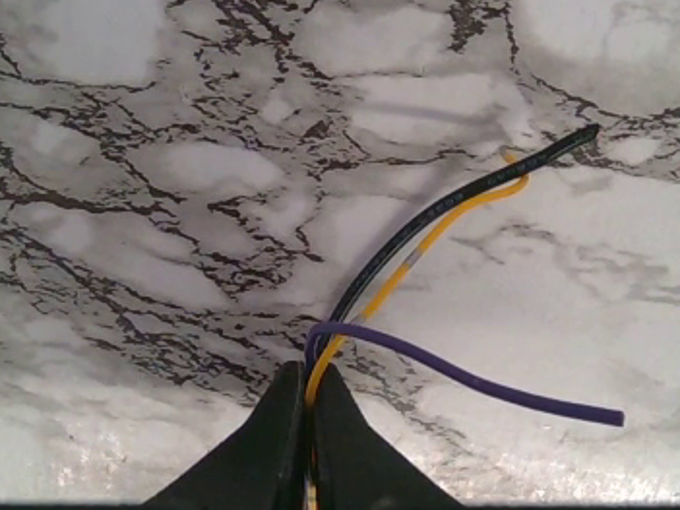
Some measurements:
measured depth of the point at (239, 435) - 10cm.
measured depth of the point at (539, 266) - 15cm.
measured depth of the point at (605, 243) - 15cm.
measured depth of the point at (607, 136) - 14cm.
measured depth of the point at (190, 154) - 14cm.
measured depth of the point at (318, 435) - 11cm.
